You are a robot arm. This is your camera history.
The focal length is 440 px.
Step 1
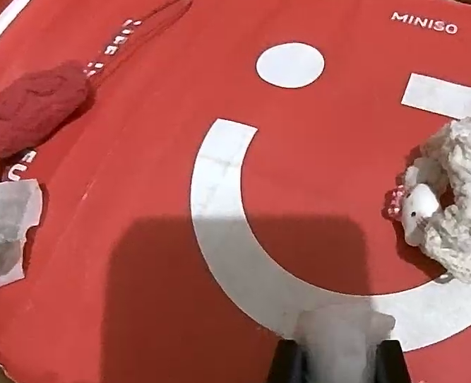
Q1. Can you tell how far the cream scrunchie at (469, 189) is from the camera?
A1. 11.1cm

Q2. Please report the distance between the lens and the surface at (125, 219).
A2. 17.7cm

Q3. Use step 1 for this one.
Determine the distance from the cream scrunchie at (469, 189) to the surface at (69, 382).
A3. 15.1cm

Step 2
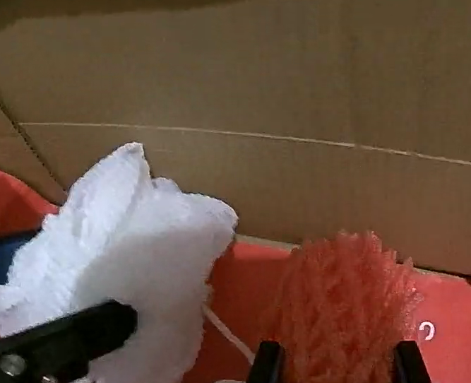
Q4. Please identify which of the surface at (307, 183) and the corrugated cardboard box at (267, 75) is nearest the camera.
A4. the corrugated cardboard box at (267, 75)

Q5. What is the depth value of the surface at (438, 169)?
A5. 11.7cm

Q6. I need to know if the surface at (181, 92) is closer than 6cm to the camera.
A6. no

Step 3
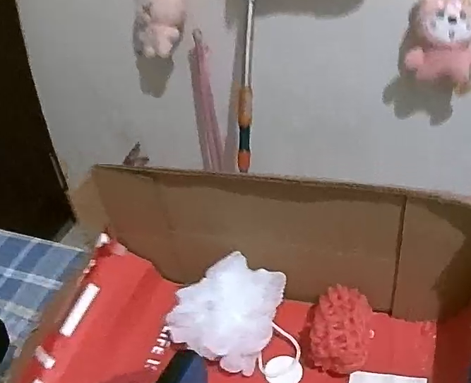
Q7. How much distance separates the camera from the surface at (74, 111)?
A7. 158.5cm

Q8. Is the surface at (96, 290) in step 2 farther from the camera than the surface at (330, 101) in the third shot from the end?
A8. no

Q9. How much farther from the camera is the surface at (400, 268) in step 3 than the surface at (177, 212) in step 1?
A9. 16.5cm

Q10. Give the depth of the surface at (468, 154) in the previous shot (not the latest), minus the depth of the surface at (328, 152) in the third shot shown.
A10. -117.4cm

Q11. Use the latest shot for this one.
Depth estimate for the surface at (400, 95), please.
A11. 109.5cm

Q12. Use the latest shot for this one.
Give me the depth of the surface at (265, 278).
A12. 34.6cm

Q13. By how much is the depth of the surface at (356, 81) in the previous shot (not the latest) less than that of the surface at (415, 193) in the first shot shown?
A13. 2.8cm

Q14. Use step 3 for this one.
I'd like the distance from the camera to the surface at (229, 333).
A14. 32.9cm

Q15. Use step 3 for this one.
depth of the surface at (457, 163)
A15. 113.0cm

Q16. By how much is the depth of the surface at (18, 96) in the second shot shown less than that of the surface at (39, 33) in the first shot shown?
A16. 7.8cm

